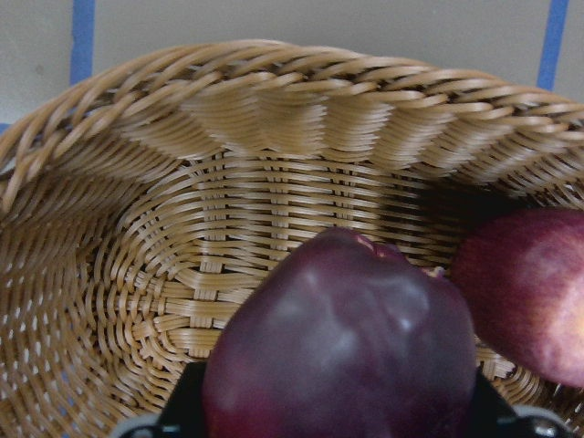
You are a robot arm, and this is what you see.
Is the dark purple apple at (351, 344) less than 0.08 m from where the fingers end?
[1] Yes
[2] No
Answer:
1
